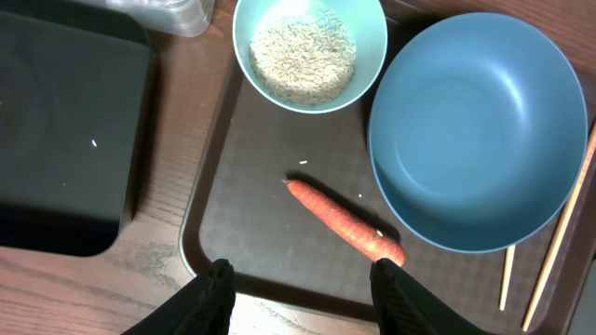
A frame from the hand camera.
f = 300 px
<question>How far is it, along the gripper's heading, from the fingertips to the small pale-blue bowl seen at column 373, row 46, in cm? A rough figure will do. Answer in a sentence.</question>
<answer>The approach-axis offset between the TCP and the small pale-blue bowl seen at column 373, row 46 is 19 centimeters.</answer>
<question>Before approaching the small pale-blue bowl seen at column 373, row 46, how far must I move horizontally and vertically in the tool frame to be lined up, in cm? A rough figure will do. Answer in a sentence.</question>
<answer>Aligning the claw with the small pale-blue bowl seen at column 373, row 46 in the tool frame takes 6 centimeters right and 5 centimeters up.</answer>
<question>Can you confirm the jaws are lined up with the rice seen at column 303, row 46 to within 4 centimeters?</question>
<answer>No.</answer>
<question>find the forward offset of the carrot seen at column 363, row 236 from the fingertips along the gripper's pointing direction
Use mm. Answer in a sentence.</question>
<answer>Looking down the gripper's axis, the fingertips are behind the carrot seen at column 363, row 236 by 144 millimeters.</answer>
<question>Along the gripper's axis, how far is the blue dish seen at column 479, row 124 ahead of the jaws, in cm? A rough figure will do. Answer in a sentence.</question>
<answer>The axial distance from the jaws to the blue dish seen at column 479, row 124 is 22 centimeters.</answer>
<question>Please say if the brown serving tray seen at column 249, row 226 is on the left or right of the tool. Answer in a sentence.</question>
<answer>In this image, the brown serving tray seen at column 249, row 226 sits on the gripper's left.</answer>
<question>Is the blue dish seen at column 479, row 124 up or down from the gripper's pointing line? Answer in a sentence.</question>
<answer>In the tool frame, the vertical direction toward the blue dish seen at column 479, row 124 is down.</answer>
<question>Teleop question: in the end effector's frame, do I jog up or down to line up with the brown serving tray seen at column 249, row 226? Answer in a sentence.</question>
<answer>In the tool frame, the vertical direction toward the brown serving tray seen at column 249, row 226 is down.</answer>
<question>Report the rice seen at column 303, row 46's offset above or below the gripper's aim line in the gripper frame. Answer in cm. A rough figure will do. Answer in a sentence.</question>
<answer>The up/down offset of the rice seen at column 303, row 46 from the tool axis, in the gripper's frame, is 5 centimeters up.</answer>
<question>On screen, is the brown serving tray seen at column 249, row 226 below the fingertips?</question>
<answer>No.</answer>
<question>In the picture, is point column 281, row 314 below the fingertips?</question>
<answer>Yes.</answer>
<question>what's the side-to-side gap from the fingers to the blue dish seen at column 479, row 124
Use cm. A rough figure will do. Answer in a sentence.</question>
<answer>The left/right displacement of the blue dish seen at column 479, row 124 relative to the tool tip is 18 centimeters right.</answer>
